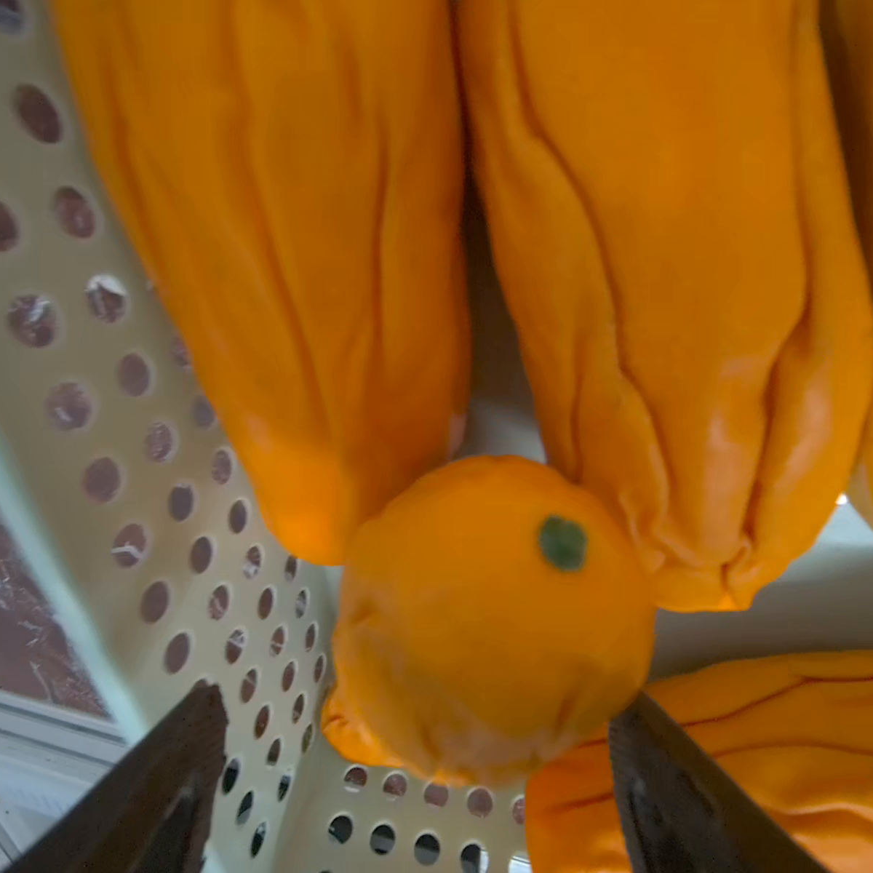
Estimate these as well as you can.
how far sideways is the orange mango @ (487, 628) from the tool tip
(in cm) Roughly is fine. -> right by 1
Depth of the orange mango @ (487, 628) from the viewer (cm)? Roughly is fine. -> 7
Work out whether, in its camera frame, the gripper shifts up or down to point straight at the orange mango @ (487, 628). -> up
